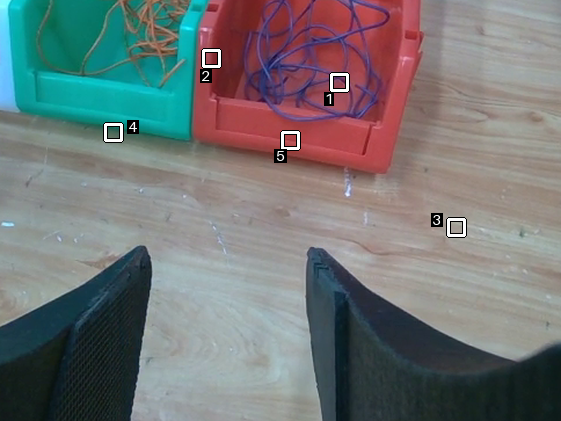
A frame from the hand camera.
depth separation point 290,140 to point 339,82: 58 millimetres
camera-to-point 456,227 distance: 306 millimetres
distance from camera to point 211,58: 280 millimetres
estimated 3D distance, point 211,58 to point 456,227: 176 millimetres
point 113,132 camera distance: 341 millimetres
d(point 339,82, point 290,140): 84 millimetres
